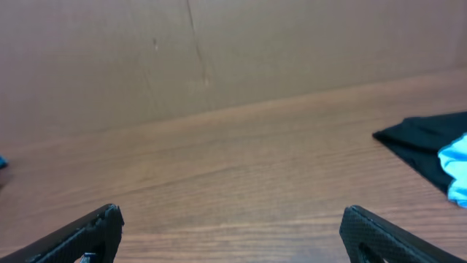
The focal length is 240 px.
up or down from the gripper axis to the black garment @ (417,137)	Down.
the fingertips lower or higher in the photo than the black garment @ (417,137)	Lower.
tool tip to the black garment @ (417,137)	38.8cm.
